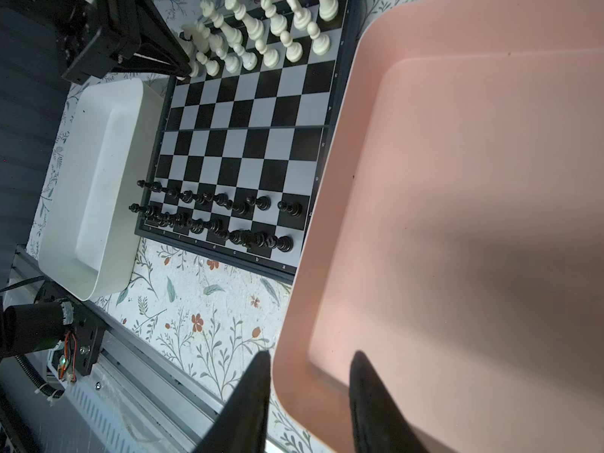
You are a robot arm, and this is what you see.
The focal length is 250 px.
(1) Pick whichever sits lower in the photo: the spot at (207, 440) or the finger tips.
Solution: In the photo, the spot at (207, 440) appears lower than the finger tips.
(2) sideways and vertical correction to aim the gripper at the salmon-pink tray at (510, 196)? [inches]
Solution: It needs 5.1 inches right and 1.1 inches up.
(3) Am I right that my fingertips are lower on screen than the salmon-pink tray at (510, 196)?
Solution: Yes.
